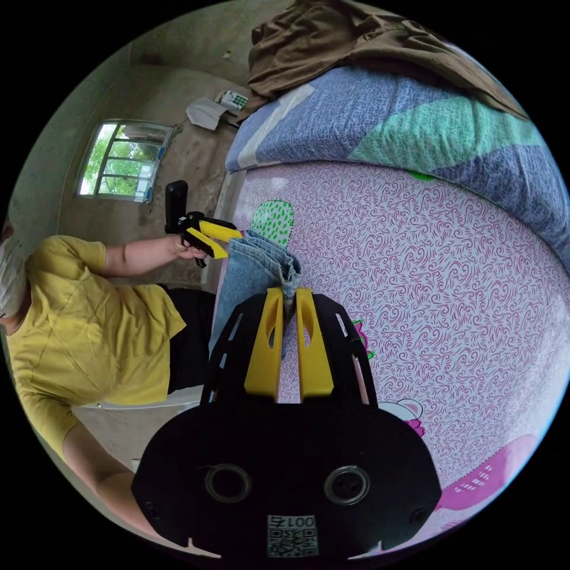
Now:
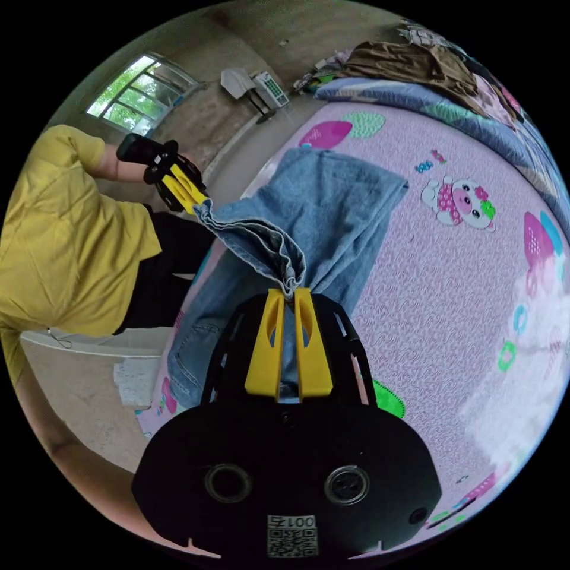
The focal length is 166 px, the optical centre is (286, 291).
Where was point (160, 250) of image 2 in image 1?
[184, 325]
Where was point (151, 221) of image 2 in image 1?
[170, 299]
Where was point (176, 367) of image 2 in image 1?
hidden
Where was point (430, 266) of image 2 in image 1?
[407, 378]
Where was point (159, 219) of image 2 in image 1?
[176, 295]
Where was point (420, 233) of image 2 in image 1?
[399, 331]
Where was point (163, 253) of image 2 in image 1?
[188, 327]
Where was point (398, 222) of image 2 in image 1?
[367, 317]
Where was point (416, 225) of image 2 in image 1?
[393, 320]
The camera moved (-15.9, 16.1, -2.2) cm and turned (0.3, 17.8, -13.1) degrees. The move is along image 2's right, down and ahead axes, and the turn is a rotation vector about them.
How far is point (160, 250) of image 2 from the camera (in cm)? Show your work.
Match in image 1: (184, 325)
Lens distortion: too large to triangulate
Depth ≈ 45.4 cm
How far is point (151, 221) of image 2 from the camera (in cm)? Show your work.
Match in image 1: (170, 299)
Lens distortion: too large to triangulate
Depth ≈ 42.7 cm
